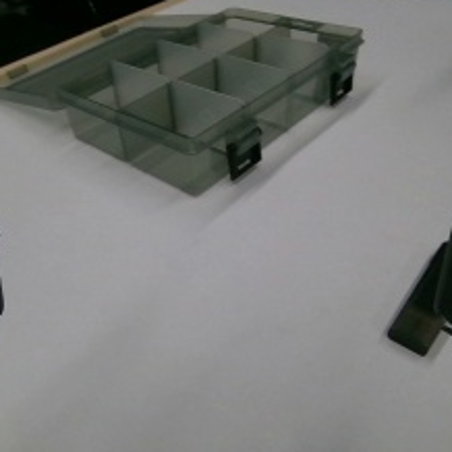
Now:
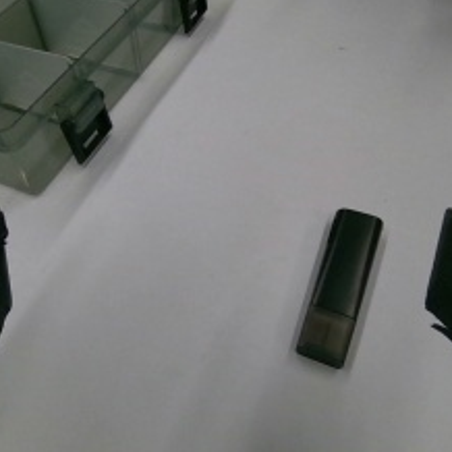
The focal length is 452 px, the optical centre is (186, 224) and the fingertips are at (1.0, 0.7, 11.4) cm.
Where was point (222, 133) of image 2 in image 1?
[350, 178]
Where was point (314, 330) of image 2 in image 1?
[405, 321]
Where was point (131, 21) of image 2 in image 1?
[291, 86]
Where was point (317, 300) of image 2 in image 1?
[412, 301]
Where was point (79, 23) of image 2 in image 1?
[249, 84]
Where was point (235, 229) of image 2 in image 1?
[349, 244]
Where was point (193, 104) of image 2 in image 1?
[329, 155]
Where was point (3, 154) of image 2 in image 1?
[186, 157]
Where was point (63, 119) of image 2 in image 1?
[229, 142]
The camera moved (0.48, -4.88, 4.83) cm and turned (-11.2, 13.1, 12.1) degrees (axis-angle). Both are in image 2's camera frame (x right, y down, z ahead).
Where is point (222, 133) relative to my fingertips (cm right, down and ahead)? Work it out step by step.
In image 1: (350, 178)
Lens distortion: small
Without the rotation = (350, 178) rotated by (11.2, -13.1, -12.1) degrees = (223, 68)
Shift in y = 68 - 133 = -65 px
Pixels from centre = 68 - 224 = -156 px
Depth = (focal length * move down - pixels from centre * move ahead) / shift = (452 * (-4.88) - (-156) * 4.83) / (-65) = (-2205.76 - (-753.48)) / (-65) = -1452.28 / (-65) = 22.3 cm
Right of the camera = (x - centre x) * depth / focal length = (222 - 186) * 22.3 / 452 = 1.8 cm
Down from the camera = (y - centre y) * depth / focal length = (133 - 224) * 22.3 / 452 = -4.5 cm
From the fingertips = (right, down, depth) - fingertips = (1.8, -4.5, 22.3) - (1.0, 0.7, 11.4) = (0.8, -5.2, 10.9) cm
Between the fingers? no
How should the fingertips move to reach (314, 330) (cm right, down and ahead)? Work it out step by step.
In image 1: (405, 321)
Lens distortion: small
Without the rotation = (405, 321) rotated by (11.2, -13.1, -12.1) degrees = (292, 194)
Shift in y = 194 - 330 = -136 px
Pixels from centre = 194 - 224 = -30 px
Depth = (focal length * move down - pixels from centre * move ahead) / shift = (452 * (-4.88) - (-30) * 4.83) / (-136) = (-2205.76 - (-144.9)) / (-136) = -2060.86 / (-136) = 15.2 cm
Right of the camera = (x - centre x) * depth / focal length = (314 - 186) * 15.2 / 452 = 4.3 cm
Down from the camera = (y - centre y) * depth / focal length = (330 - 224) * 15.2 / 452 = 3.6 cm
From the fingertips = (right, down, depth) - fingertips = (4.3, 3.6, 15.2) - (1.0, 0.7, 11.4) = (3.3, 2.9, 3.8) cm
Between the fingers? no
